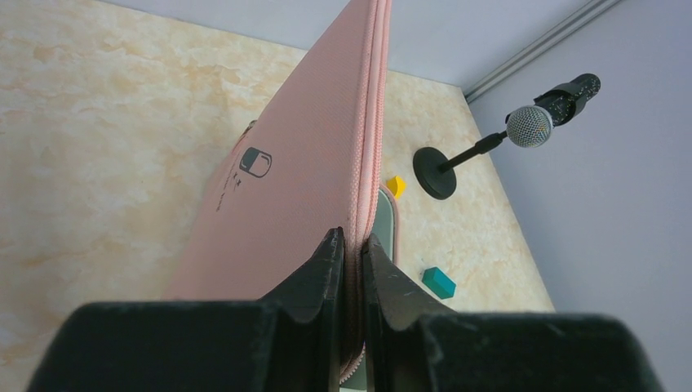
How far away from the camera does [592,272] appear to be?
0.78 metres

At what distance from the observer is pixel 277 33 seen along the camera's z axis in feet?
1.85

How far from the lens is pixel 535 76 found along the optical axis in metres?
0.84

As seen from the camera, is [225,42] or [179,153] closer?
[179,153]

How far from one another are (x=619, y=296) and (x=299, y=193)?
855 millimetres

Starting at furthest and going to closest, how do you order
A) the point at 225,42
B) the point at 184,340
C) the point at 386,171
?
the point at 386,171
the point at 225,42
the point at 184,340

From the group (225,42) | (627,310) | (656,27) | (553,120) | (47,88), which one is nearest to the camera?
(47,88)

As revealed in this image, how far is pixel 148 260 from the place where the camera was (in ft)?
1.15

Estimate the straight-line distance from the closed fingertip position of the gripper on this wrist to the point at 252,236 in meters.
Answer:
0.07

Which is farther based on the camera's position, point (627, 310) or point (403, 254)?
point (627, 310)

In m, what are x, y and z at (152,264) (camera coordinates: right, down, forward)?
(-0.201, 0.068, 0.352)

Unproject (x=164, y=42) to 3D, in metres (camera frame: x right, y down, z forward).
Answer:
(-0.244, -0.200, 0.454)

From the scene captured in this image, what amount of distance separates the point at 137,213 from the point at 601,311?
90.3 cm

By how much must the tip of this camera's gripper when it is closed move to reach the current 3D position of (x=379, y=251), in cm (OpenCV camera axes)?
(0.9, 0.0, -3.0)

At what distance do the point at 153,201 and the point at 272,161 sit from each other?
0.25m

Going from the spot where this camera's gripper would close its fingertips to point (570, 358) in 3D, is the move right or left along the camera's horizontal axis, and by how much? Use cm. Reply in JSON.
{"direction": "right", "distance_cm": 1.9}

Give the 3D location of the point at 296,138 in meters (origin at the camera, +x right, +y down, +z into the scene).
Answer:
(-0.028, -0.030, 0.182)

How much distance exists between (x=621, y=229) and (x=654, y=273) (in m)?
0.10

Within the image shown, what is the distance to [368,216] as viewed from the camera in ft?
0.45

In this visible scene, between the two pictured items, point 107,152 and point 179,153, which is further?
point 179,153

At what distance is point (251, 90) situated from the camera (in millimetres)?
510

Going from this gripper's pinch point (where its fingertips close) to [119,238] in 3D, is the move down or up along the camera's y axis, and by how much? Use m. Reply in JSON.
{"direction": "down", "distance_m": 0.022}

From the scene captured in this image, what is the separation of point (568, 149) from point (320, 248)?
0.85 metres

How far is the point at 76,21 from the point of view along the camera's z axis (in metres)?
0.40

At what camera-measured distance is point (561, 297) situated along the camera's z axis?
0.82 m

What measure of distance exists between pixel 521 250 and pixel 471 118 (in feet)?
1.14

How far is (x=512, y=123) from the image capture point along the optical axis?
1.392ft
